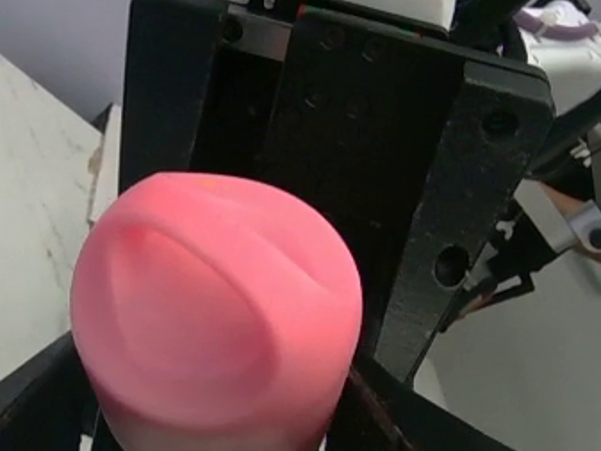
**Give me the range from the camera to pixel <279, 100>. [m] Leave out the unit.**
0.17

**Is the pink cap at <216, 300> at less than 0.2 metres from the camera?**
yes

